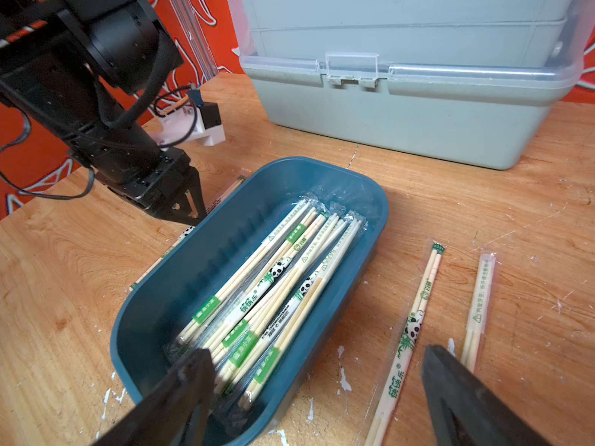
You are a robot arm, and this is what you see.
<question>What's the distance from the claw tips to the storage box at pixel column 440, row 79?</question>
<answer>283 mm, roughly.</answer>
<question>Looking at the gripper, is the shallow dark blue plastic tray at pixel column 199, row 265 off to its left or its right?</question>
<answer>The answer is left.</answer>
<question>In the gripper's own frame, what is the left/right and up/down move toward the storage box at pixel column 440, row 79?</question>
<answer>Move 128 mm right and 92 mm up.</answer>
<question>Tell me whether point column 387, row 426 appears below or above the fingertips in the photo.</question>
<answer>Point column 387, row 426 appears below the fingertips in the photo.</answer>
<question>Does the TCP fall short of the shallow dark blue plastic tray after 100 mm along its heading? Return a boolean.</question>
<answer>True</answer>
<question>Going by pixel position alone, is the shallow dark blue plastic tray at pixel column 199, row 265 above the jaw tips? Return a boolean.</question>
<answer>True.</answer>
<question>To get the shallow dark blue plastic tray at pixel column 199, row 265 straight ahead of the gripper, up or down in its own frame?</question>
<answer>Go down.</answer>
